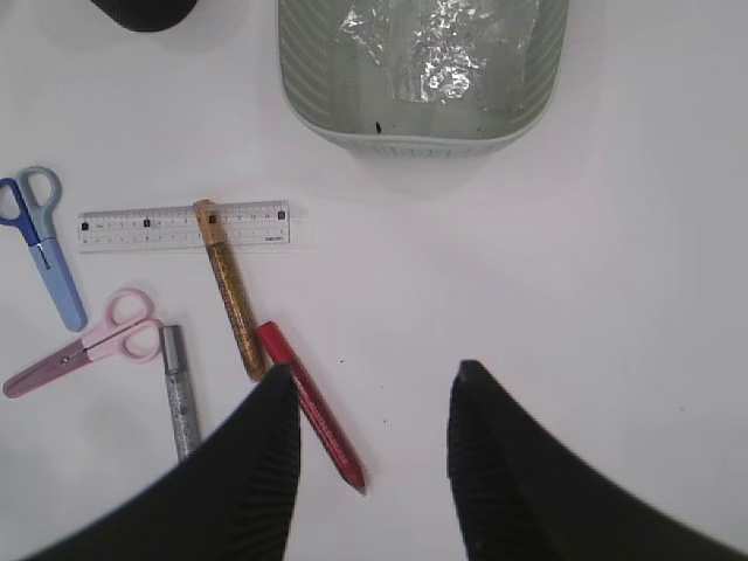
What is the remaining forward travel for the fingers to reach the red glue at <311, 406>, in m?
0.212 metres.
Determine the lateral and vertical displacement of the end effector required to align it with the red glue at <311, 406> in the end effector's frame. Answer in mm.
Left 37 millimetres, down 177 millimetres.
